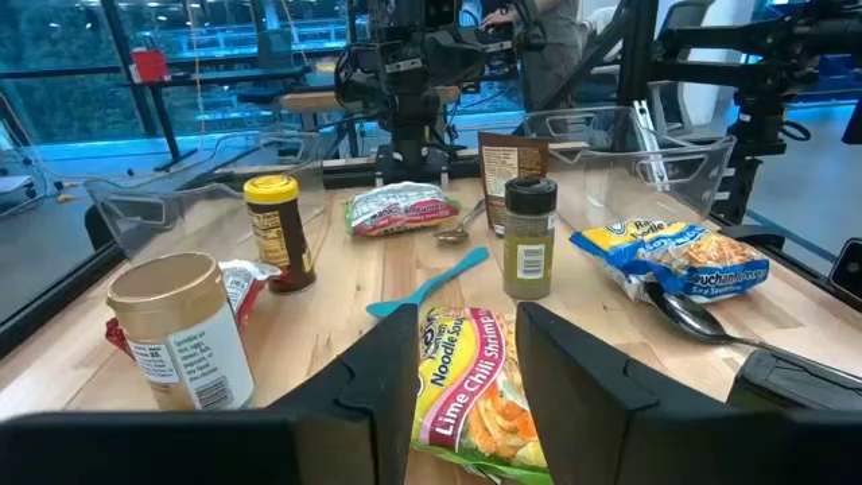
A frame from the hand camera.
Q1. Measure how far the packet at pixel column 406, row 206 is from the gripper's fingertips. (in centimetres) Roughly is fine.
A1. 44 centimeters

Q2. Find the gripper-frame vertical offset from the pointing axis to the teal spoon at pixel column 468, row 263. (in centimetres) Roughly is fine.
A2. 12 centimeters down

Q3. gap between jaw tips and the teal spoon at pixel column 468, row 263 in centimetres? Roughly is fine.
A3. 36 centimeters

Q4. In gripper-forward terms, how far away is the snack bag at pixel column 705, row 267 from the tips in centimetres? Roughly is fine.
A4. 24 centimeters

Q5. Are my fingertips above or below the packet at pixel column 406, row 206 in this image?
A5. below

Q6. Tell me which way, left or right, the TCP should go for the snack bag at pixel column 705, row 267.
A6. right

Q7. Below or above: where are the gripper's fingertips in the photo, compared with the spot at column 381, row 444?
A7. above

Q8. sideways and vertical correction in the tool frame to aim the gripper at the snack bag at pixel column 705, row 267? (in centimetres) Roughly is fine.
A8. 21 centimeters right, then 8 centimeters down

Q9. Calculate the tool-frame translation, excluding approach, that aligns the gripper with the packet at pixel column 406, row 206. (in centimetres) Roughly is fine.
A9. 5 centimeters left, then 8 centimeters down

